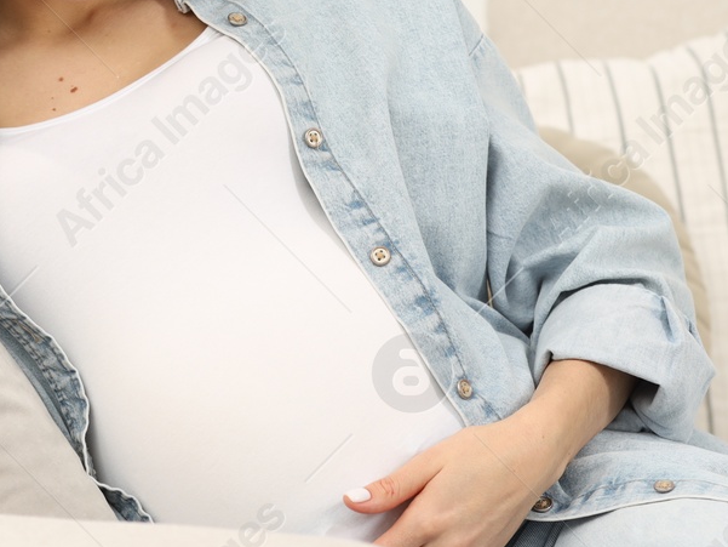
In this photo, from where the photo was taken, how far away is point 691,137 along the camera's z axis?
1920 mm

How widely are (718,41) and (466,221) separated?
630 millimetres

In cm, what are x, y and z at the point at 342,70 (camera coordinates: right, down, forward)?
(-2, -18, 146)

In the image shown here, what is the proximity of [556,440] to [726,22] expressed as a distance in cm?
85

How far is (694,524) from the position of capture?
1.28 metres

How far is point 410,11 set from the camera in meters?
1.53

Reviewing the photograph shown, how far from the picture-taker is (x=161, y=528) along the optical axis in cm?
97

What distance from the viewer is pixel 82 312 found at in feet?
4.46

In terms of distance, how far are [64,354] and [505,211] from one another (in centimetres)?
43

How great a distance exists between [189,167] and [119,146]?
0.06 m

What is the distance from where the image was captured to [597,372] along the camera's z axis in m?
1.39

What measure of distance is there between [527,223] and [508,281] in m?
0.06

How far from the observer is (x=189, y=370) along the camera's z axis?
4.34 feet

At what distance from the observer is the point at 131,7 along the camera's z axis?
1510mm

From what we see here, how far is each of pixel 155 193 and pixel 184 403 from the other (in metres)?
0.19

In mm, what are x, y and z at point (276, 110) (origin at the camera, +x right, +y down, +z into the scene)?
(-77, -145, 1433)

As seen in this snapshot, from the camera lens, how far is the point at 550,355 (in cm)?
143

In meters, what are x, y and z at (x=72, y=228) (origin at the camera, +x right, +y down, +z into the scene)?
(-0.25, -0.04, 1.38)
